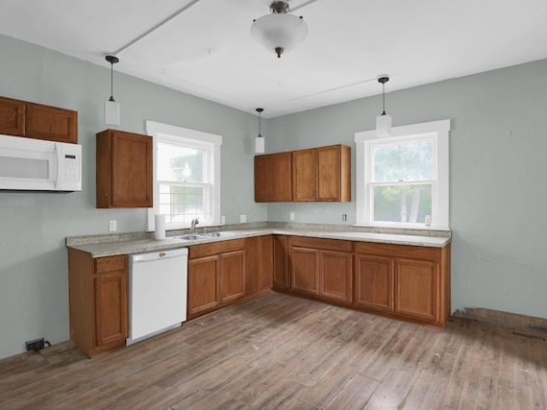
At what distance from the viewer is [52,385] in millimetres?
2267

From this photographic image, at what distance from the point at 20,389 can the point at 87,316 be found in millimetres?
645

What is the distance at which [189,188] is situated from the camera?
4.32 m

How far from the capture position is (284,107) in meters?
4.86

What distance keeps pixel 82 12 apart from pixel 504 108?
4142 millimetres

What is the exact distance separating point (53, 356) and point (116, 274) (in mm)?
873

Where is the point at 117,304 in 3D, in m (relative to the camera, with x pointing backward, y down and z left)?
(-2.82, 0.91, 1.41)

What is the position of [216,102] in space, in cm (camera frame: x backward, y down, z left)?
(-460, -151, 83)

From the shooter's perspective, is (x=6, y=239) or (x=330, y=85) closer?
(x=6, y=239)

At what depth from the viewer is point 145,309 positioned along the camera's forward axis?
2.98m

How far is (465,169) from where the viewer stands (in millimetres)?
3719

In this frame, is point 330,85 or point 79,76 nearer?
point 79,76

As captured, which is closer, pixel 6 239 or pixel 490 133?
pixel 6 239

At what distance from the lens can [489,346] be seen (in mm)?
2967

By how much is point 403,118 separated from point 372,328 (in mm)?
2610

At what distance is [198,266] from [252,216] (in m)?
1.81

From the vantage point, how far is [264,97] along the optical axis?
4404mm

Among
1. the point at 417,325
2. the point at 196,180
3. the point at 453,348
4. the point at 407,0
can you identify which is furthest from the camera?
the point at 196,180

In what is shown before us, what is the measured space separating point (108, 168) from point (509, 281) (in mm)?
4358

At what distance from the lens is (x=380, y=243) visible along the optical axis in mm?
3653

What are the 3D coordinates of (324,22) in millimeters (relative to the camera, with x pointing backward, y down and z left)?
(-2571, -1480, -411)

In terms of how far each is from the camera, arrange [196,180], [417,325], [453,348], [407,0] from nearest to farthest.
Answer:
[407,0]
[453,348]
[417,325]
[196,180]

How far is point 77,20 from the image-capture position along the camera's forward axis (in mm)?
2474
